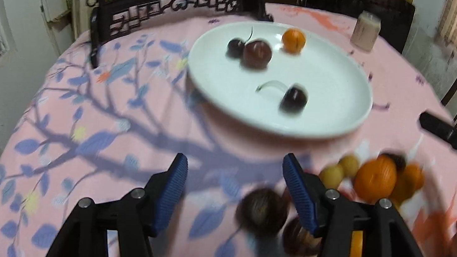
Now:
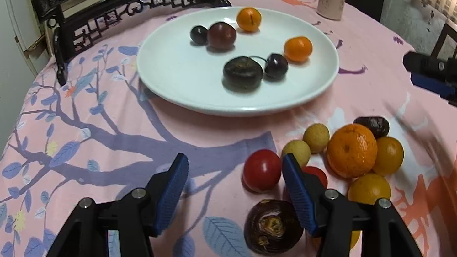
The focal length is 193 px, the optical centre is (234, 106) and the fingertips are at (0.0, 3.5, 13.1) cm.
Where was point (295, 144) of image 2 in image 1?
[330, 167]
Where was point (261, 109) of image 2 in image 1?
[303, 133]
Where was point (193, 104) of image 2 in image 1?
[243, 118]
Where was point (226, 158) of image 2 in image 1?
[270, 175]
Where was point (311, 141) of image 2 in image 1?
[345, 167]
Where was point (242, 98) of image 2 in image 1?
[287, 119]
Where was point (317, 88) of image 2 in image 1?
[352, 122]
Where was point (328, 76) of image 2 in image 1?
[363, 112]
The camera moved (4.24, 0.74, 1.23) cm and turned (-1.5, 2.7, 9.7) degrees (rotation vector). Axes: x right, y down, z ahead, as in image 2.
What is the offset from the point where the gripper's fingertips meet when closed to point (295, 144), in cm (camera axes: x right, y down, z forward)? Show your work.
In image 1: (330, 167)
Lens distortion: too large to triangulate
Estimated depth ~ 14.3 cm
Right of the camera ~ 4.7 cm
Down from the camera ~ 2.9 cm
From the fingertips = (right, down, depth) - fingertips = (4.7, 2.9, 14.3) - (0.0, 3.5, 13.1) = (4.7, -0.6, 1.2) cm
Would closing now pinch that exact spot? maybe
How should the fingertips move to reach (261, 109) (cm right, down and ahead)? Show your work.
In image 1: (303, 133)
Lens distortion: too large to triangulate
Estimated depth ~ 14.6 cm
Right of the camera = (x - centre x) * depth / focal length = (261 - 234) * 14.6 / 193 = 2.0 cm
Down from the camera = (y - centre y) * depth / focal length = (109 - 106) * 14.6 / 193 = 0.2 cm
From the fingertips = (right, down, depth) - fingertips = (2.0, 0.2, 14.6) - (0.0, 3.5, 13.1) = (2.0, -3.3, 1.5) cm
Would closing now pinch that exact spot? no
